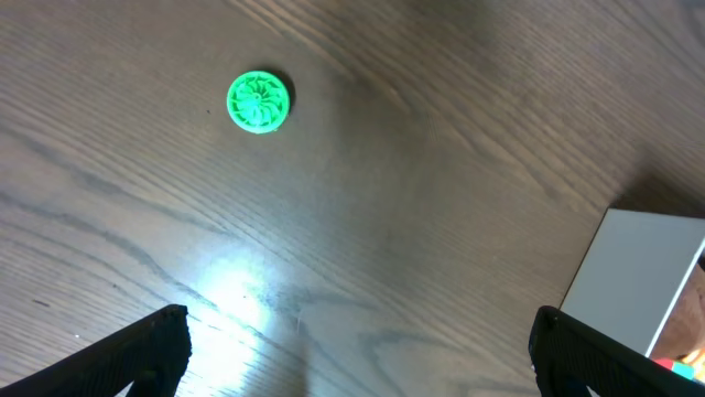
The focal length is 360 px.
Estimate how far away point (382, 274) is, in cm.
35.1
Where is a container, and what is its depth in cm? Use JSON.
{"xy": [638, 280], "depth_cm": 30.6}
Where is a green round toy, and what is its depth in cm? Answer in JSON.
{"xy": [259, 102], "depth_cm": 30.2}
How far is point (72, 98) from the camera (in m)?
0.308
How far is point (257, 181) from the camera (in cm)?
33.1
